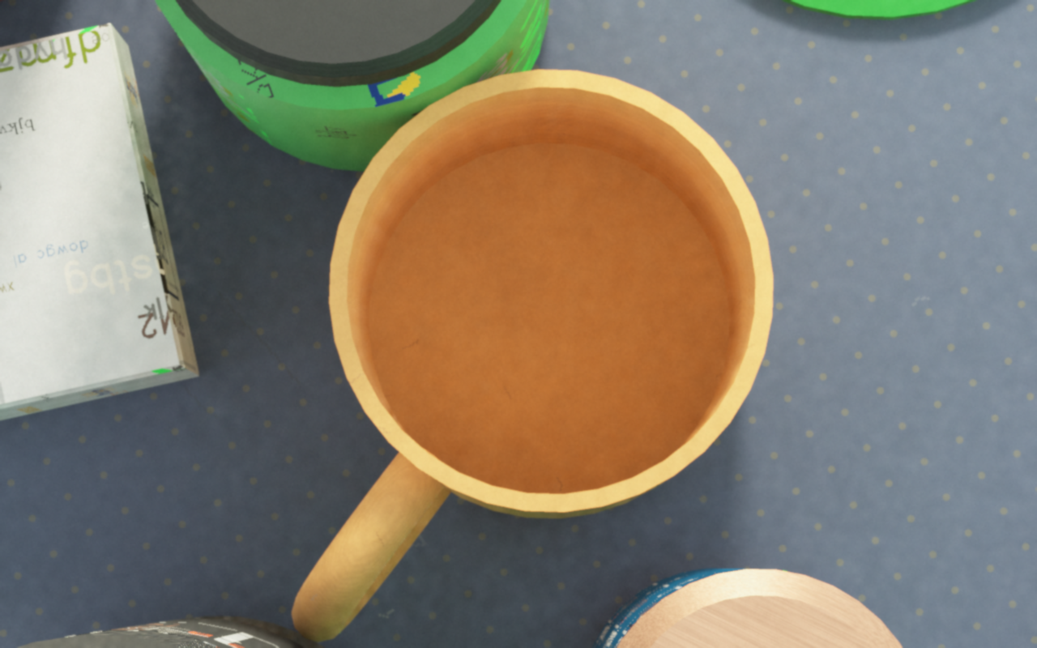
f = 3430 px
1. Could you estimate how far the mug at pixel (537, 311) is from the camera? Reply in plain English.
Somewhere near 26.2 in.
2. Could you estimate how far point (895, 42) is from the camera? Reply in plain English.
Somewhere near 26.5 in.
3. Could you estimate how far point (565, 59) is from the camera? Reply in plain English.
Somewhere near 26.5 in.
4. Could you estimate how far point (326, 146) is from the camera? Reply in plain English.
Somewhere near 24.8 in.
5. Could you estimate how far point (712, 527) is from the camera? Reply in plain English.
Somewhere near 26.2 in.
